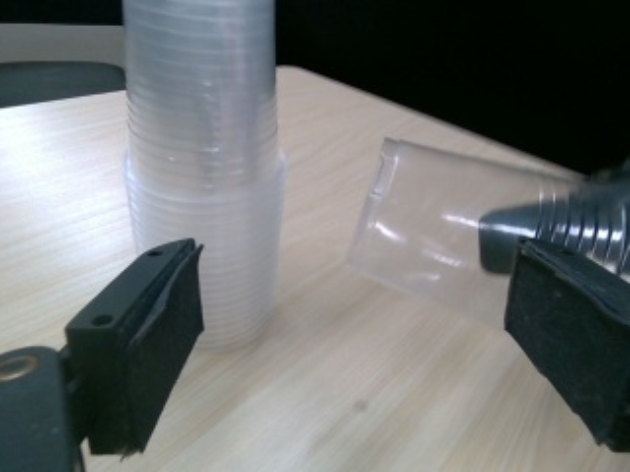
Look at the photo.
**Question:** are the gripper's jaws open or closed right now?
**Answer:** wide open

**Question:** Estimate the camera's range to the spot at [487, 244].
**Answer:** around 15.9 cm

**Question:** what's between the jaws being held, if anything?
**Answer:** nothing gripped

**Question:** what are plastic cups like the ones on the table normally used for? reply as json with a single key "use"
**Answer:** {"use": "holding drinks"}

**Question:** distance from camera to the surface at [34, 124]?
**Answer:** around 39.9 cm

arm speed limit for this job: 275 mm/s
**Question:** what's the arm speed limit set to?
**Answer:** 275 mm/s

**Question:** which is deeper the surface at [463, 290] or the surface at [443, 140]
**Answer:** the surface at [443, 140]

